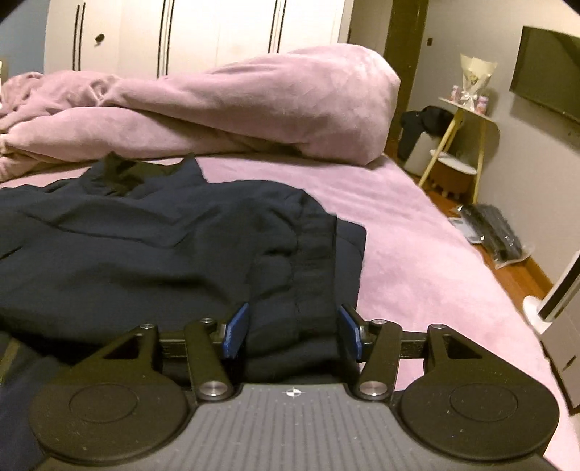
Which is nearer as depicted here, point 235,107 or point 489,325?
point 489,325

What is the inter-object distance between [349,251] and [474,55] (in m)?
2.358

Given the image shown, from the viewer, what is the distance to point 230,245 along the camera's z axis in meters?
0.189

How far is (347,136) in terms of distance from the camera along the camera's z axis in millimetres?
461

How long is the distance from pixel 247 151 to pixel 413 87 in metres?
2.759

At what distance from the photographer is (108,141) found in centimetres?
42.4

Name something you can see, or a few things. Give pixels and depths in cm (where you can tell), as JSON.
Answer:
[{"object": "ribbed cuff", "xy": [312, 250]}, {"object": "small side table", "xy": [460, 120], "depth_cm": 144.8}]

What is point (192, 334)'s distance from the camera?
85 mm

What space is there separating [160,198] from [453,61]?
102.72 inches

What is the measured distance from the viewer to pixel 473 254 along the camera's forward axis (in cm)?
33.7

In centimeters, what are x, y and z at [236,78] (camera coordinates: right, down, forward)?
(-10.4, -30.9, 43.0)

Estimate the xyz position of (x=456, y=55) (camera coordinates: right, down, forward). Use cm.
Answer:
(142.4, -164.5, 159.7)

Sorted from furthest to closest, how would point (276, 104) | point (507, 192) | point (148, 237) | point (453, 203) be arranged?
point (453, 203)
point (507, 192)
point (276, 104)
point (148, 237)

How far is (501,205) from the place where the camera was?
4.643ft

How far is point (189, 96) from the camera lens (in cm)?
42.9

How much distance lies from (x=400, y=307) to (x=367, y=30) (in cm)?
380.5

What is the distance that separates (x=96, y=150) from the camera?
1.399ft

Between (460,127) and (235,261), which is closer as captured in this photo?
(235,261)
